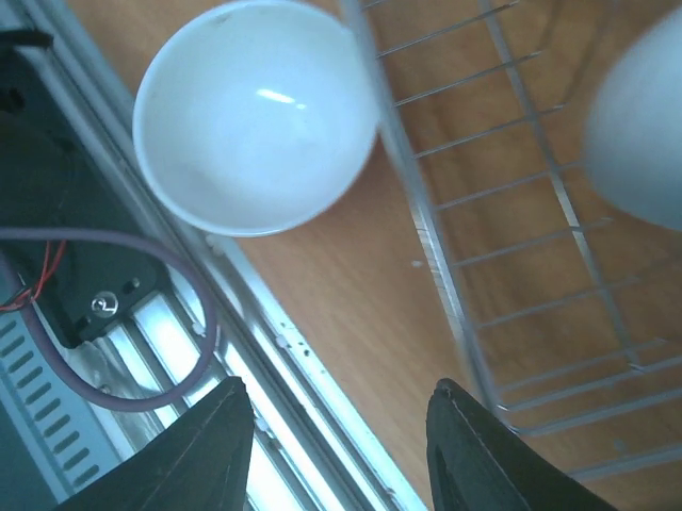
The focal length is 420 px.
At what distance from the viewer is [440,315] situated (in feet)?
0.743

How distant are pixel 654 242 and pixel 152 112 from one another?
26.7 cm

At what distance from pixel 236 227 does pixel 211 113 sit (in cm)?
7.9

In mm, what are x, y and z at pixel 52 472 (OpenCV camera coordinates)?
(-163, 125, 236)

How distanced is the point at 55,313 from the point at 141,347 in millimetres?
51

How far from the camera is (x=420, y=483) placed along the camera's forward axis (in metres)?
0.217

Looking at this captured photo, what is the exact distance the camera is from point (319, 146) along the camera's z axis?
23.2cm

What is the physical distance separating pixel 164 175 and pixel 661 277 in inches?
10.14

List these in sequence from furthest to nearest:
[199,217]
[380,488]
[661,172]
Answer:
[380,488] > [199,217] > [661,172]

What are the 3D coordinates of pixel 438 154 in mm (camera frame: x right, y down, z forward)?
(57, -56, 238)

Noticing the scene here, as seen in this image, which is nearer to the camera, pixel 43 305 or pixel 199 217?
pixel 199 217

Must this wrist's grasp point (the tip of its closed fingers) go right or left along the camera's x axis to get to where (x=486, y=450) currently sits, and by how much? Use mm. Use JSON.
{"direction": "right", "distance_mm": 21}

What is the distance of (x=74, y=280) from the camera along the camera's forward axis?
0.791ft

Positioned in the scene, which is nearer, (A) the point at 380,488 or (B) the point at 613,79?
(B) the point at 613,79

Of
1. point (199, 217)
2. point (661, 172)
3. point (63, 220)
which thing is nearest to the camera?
point (661, 172)

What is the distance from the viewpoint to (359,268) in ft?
0.771

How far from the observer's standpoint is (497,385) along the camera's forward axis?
0.716ft

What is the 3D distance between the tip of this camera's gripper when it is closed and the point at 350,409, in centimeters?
14.0

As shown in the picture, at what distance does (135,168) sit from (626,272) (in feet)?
0.940

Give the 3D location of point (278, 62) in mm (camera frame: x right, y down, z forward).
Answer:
(-32, -101, 222)

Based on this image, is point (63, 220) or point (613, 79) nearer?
point (613, 79)

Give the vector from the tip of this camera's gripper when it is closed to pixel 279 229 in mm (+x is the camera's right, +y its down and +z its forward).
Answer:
(-26, -44, 89)

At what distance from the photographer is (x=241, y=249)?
24.5 centimetres

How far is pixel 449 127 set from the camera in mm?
239

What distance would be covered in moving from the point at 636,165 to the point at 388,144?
12.3 centimetres

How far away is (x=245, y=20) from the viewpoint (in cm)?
21.0

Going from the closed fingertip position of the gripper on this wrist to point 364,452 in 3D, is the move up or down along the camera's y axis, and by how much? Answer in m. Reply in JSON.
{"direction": "down", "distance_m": 0.073}
